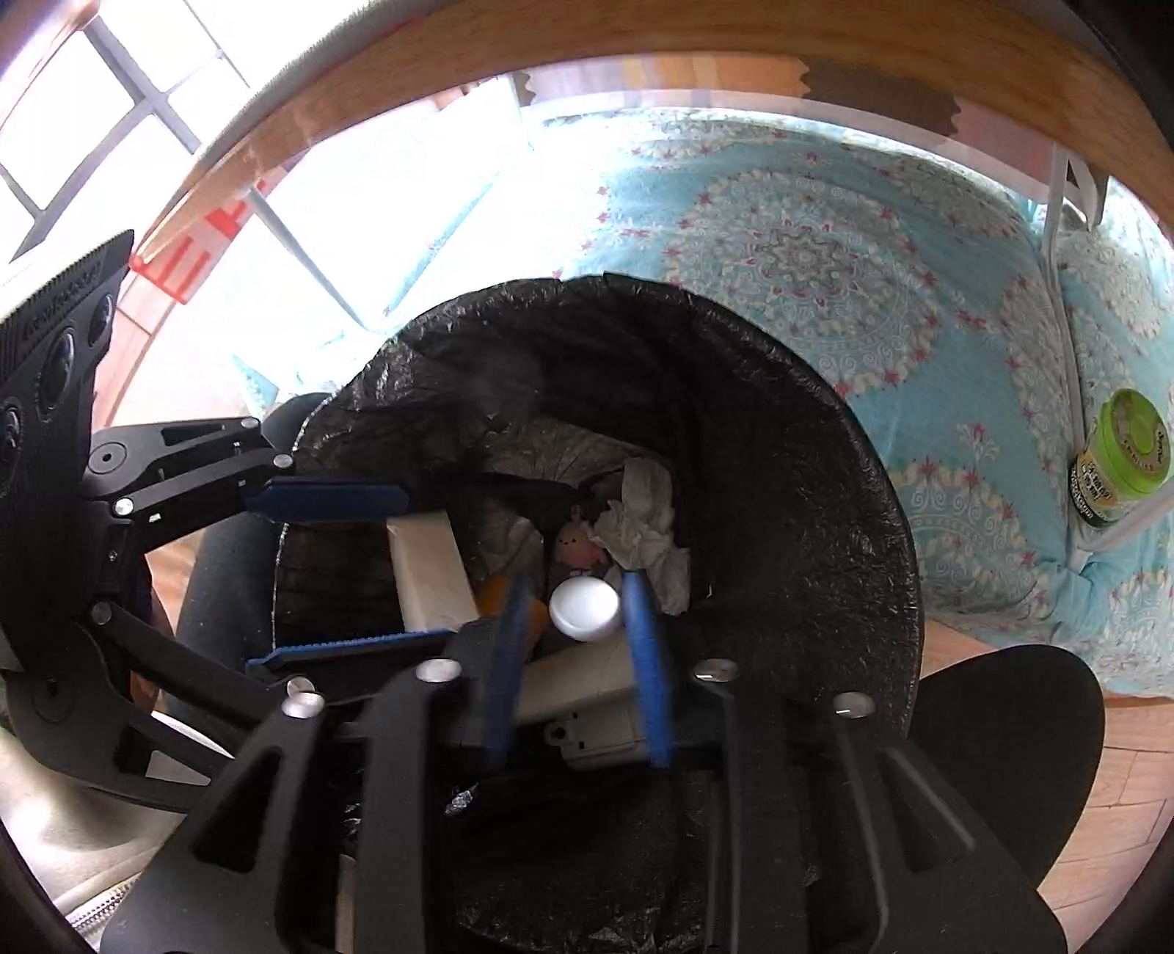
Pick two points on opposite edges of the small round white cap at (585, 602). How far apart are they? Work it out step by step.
True size ≈ 1.9 cm
Endpoints: (585, 574), (585, 642)
Size in pixels = 642 - 574 = 68 px
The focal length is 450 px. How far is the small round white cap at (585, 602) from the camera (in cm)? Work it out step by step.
Depth = focal length * true size / size in pixels = 450 * 1.9 / 68 = 12.6 cm
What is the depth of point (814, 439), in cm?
11.3
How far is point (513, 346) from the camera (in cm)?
15.7
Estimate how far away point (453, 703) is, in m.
0.071
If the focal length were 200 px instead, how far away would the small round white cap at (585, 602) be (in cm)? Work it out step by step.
Depth = focal length * true size / size in pixels = 200 * 1.9 / 68 = 5.6 cm
